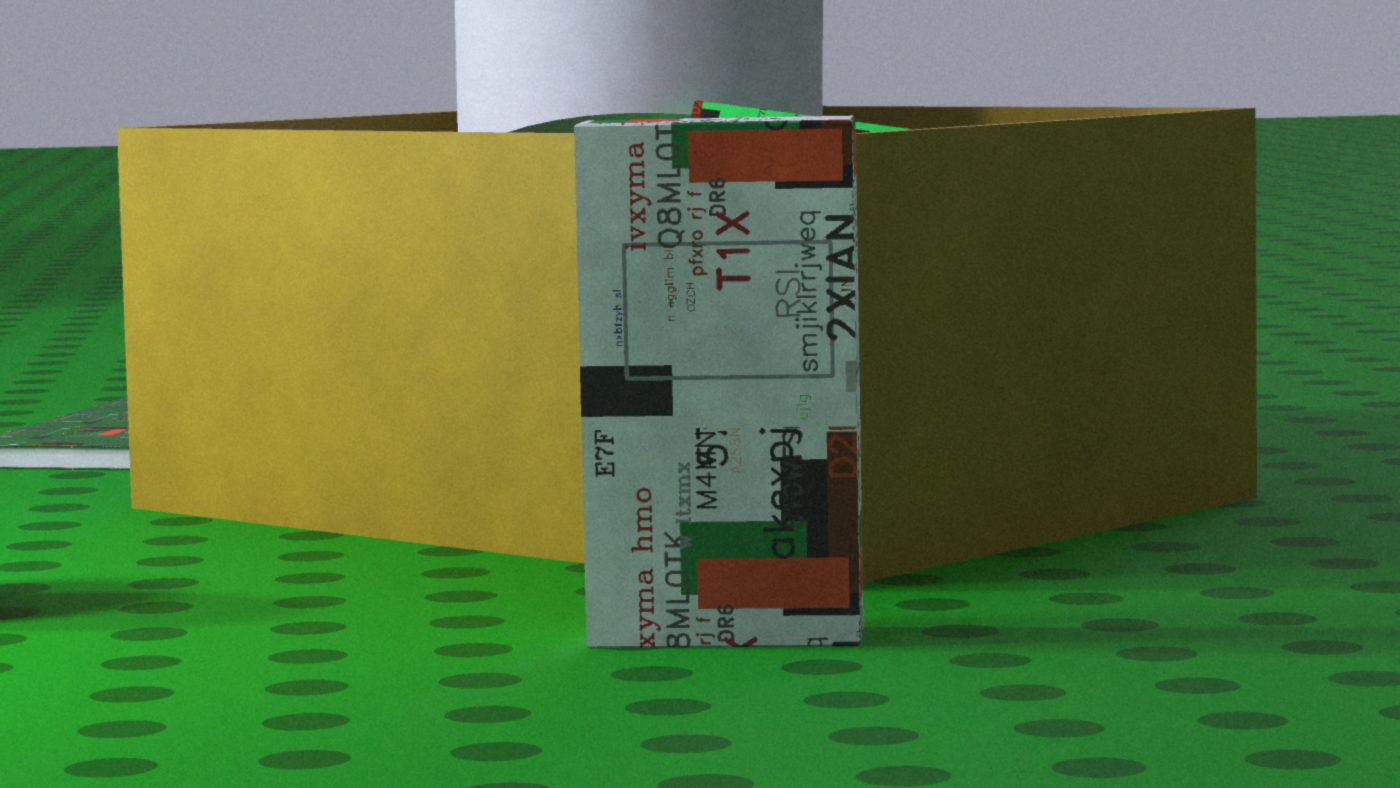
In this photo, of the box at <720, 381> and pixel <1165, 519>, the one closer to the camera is the box at <720, 381>.
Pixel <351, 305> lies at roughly 1.49 metres from the camera.
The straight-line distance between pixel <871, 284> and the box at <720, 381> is 0.15 metres.
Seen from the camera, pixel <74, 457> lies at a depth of 1.74 metres.
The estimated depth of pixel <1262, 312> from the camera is 2.45 metres.
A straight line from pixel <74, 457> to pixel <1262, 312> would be 1.00 metres long.
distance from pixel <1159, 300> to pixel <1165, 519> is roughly 0.09 metres
